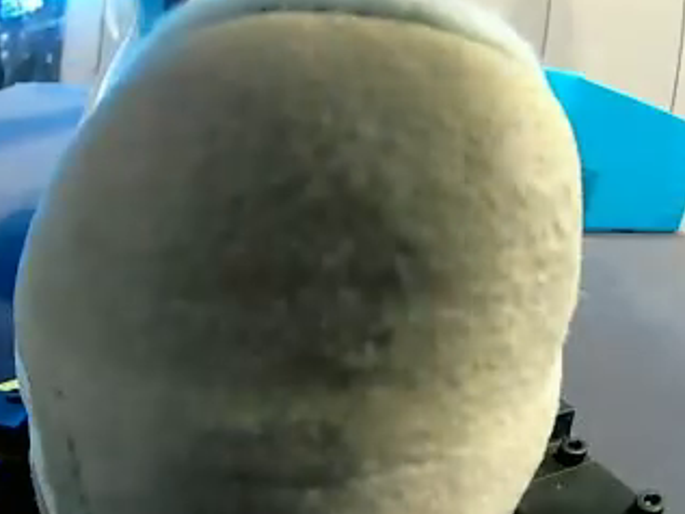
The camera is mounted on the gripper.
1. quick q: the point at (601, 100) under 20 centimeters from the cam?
No.
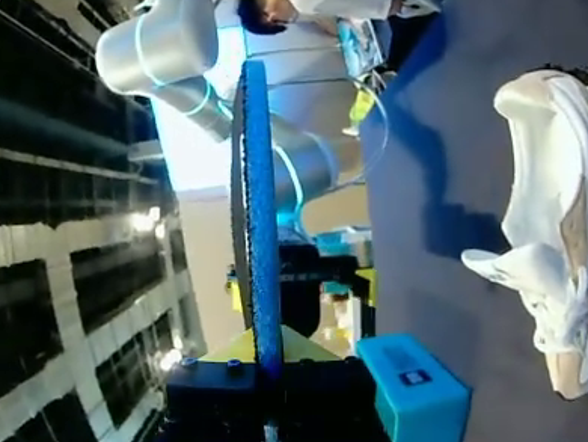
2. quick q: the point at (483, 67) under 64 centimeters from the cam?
Yes.
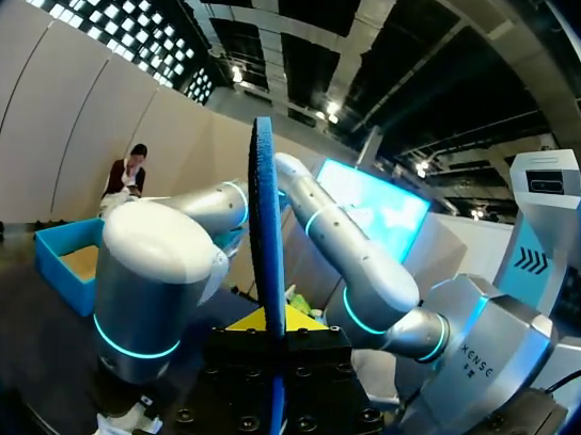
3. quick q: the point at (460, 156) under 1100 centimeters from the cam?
Yes.
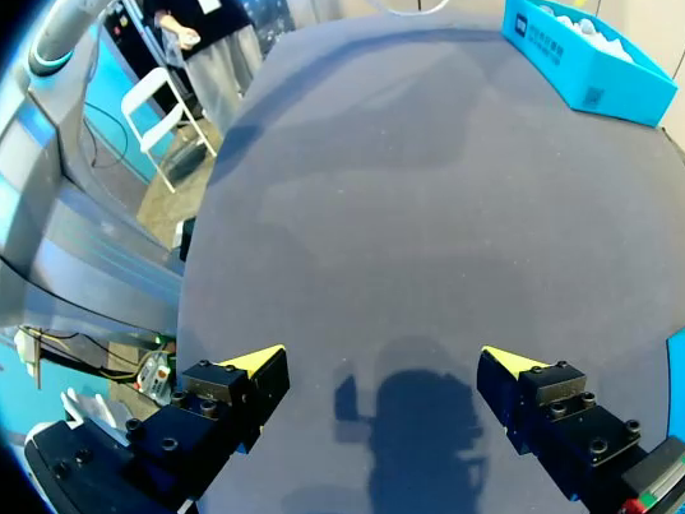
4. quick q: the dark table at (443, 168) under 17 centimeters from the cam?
No.
